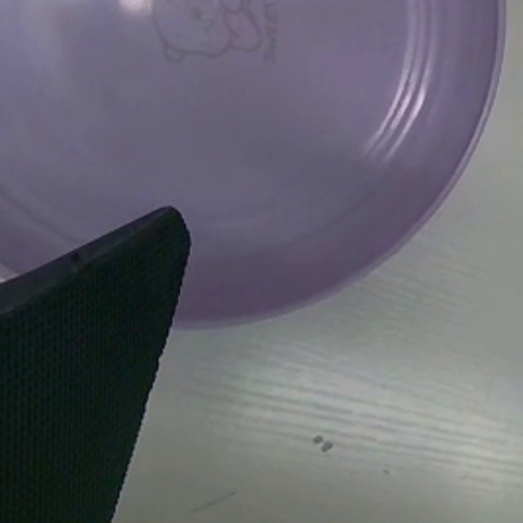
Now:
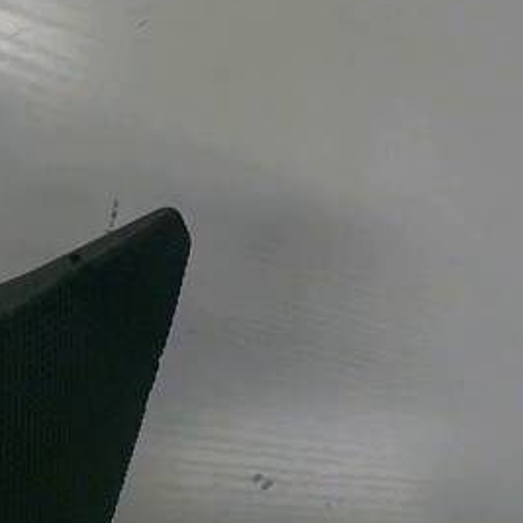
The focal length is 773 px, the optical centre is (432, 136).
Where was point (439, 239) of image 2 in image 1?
[516, 214]
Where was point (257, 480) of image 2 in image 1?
[317, 442]
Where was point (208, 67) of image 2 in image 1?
[288, 24]
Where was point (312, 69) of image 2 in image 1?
[394, 30]
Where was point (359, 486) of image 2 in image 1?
[418, 456]
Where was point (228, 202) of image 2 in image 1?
[301, 163]
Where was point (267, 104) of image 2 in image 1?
[346, 65]
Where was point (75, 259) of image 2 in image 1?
on the gripper
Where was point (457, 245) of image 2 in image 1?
out of view
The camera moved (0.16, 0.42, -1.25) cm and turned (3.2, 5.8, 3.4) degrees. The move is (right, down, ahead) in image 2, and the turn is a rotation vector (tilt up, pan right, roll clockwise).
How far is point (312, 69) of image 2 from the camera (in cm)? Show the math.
Match in image 1: (394, 30)
Lens distortion: small
With the camera's turn undone = (394, 30) rotated by (-3.2, -5.8, -3.4) degrees = (310, 78)
Parallax in y = 78 − 69 = 9 px, too small to triangulate
Depth ≈ 29.8 cm
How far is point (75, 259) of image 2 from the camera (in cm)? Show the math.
Match in image 1: it moves with the camera, so can't triangulate
Depth ≈ 11.0 cm
